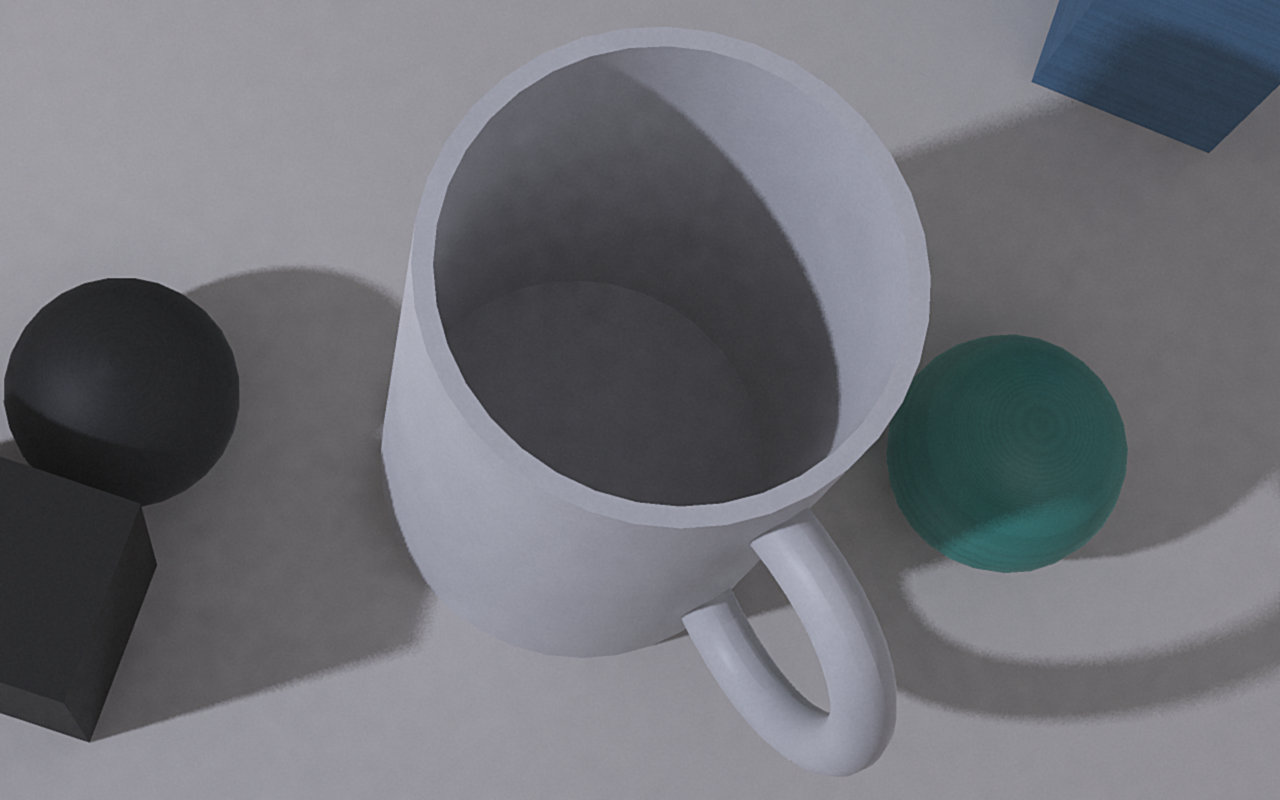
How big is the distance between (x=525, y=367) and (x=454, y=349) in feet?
0.04

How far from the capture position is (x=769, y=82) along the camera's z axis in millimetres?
350

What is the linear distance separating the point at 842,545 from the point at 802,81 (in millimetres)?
127

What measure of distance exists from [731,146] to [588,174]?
30mm

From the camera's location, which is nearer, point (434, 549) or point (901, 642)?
point (434, 549)

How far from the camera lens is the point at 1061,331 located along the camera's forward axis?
1.532 ft

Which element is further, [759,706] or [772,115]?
[759,706]

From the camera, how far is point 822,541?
0.35 meters

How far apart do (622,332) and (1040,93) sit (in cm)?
10.0

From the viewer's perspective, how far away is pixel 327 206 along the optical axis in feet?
1.49

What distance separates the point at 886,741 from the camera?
0.36m

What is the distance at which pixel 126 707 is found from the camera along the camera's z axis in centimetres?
42.4

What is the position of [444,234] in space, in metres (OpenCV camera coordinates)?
(-0.029, -0.025, 0.365)

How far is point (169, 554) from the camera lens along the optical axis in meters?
0.43

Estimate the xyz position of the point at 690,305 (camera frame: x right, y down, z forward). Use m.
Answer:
(0.009, -0.017, 0.446)

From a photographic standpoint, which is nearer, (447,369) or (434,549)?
(447,369)

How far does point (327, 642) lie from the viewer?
0.43m
